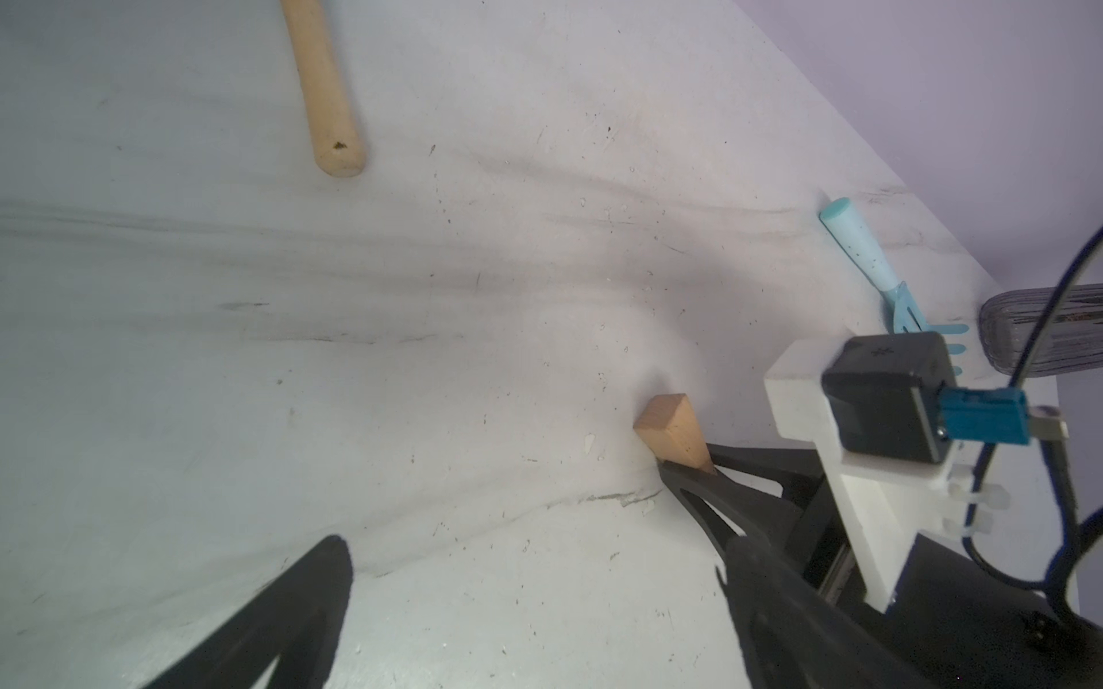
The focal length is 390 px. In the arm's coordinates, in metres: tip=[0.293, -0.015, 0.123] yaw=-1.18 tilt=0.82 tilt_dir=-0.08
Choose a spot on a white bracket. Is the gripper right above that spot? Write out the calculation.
White bracket: pixel (836, 483)
Spot straight below the gripper: (448, 501)
Error right in the image: about 0.121 m
Error up in the image: about 0.011 m
Image right, in the arm's axes = (cos(yaw), sin(yaw)) = (cos(-1.18), sin(-1.18)) = (0.381, -0.925)
Image up, in the arm's axes = (-sin(yaw), cos(yaw)) = (0.925, 0.381)
Move = error right * image right + error up * image up = 0.121 * (0.381, -0.925) + 0.011 * (0.925, 0.381) = (0.056, -0.108) m
Goal = tip + move = (0.293, -0.015) + (0.056, -0.108) = (0.349, -0.123) m
Distance to move = sqrt(0.056^2 + (-0.108)^2) = 0.122 m
Lined up (within 0.02 m)? 0.122 >= 0.02, so no
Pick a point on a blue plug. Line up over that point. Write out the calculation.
Blue plug: pixel (985, 420)
Spot straight below the gripper: (448, 501)
Error right in the image: about 0.130 m
Error up in the image: about 0.031 m
Image right, in the arm's axes = (cos(yaw), sin(yaw)) = (cos(-1.18), sin(-1.18)) = (0.381, -0.925)
Image up, in the arm's axes = (-sin(yaw), cos(yaw)) = (0.925, 0.381)
Move = error right * image right + error up * image up = 0.130 * (0.381, -0.925) + 0.031 * (0.925, 0.381) = (0.078, -0.108) m
Goal = tip + move = (0.293, -0.015) + (0.078, -0.108) = (0.371, -0.123) m
Distance to move = sqrt(0.078^2 + (-0.108)^2) = 0.133 m
Lined up before moving (within 0.02 m)? 0.133 >= 0.02, so no
